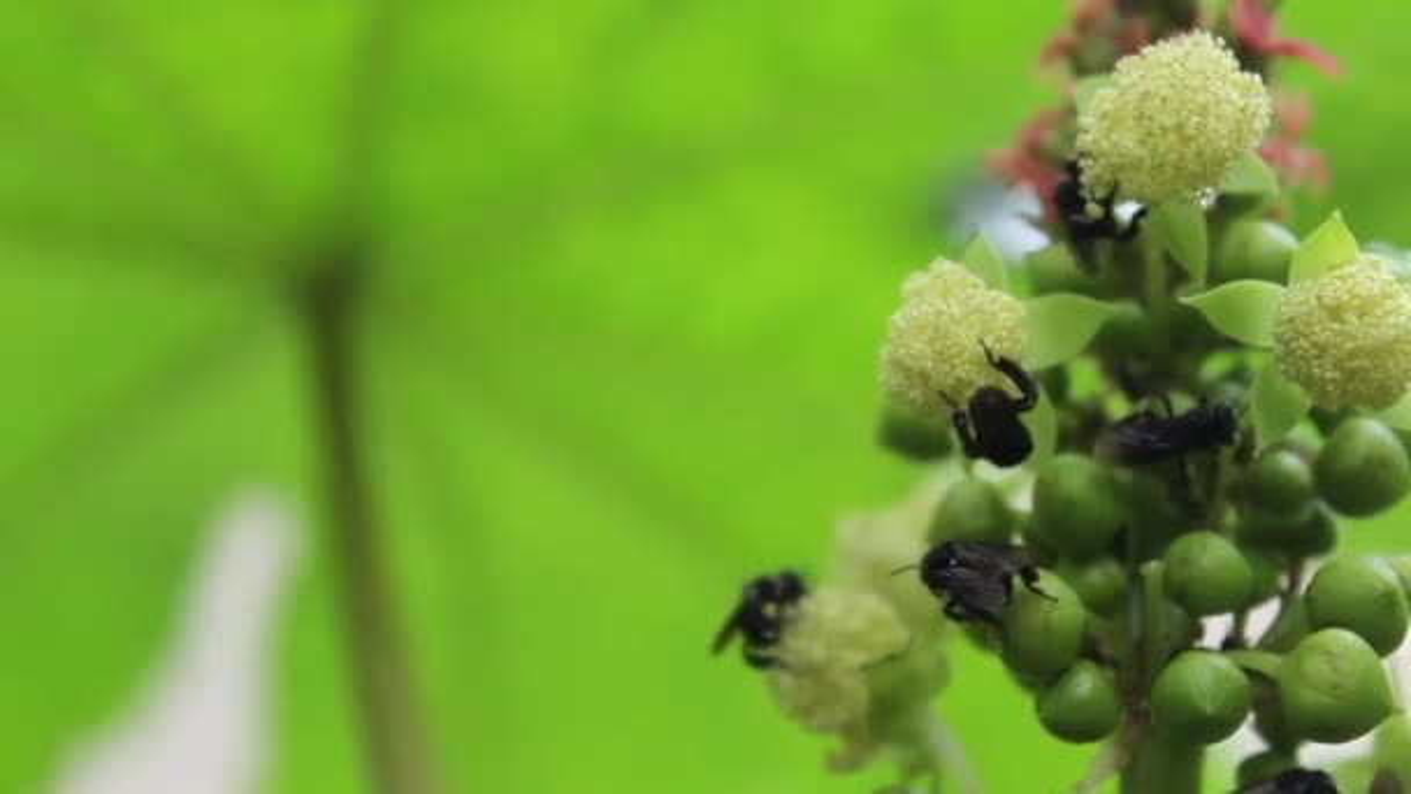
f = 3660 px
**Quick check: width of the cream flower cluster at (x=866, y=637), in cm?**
About 0.9 cm

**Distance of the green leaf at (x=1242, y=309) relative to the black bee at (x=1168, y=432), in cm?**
About 0.8 cm

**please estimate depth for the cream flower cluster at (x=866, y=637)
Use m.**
About 0.210 m

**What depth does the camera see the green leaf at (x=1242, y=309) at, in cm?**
About 19.0 cm

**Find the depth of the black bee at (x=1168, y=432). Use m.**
About 0.188 m

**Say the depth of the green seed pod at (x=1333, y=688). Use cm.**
About 18.2 cm

